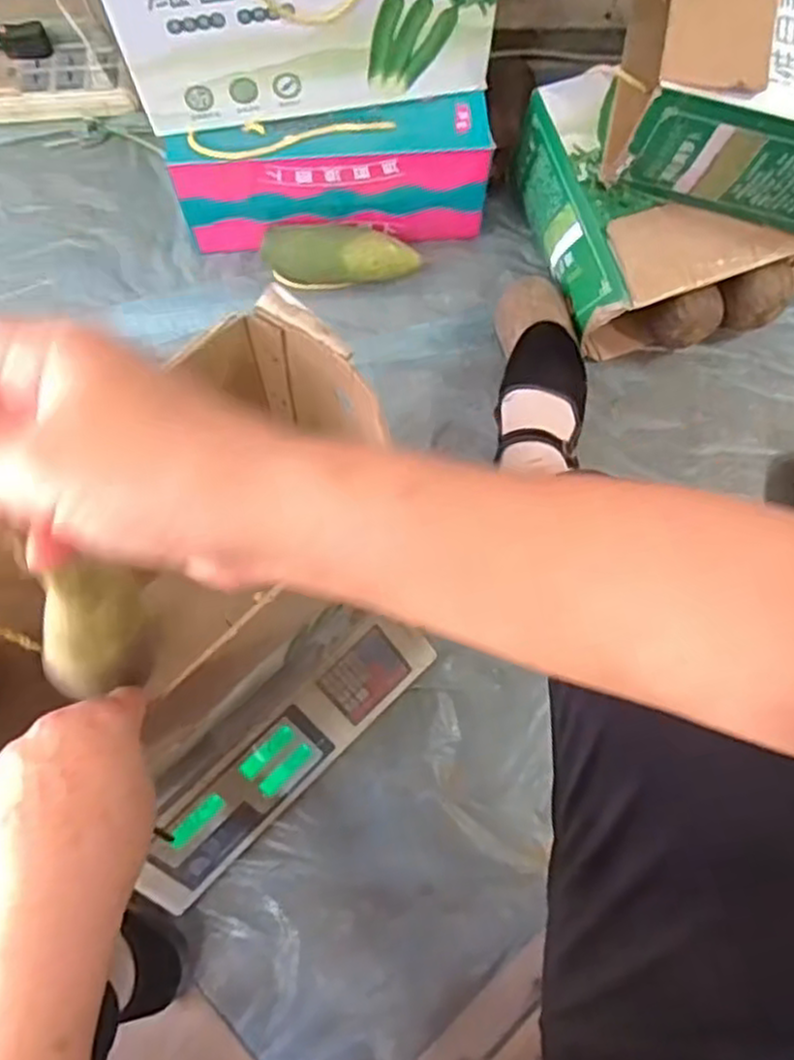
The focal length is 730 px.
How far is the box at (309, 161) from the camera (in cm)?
81.7
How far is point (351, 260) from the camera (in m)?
0.800
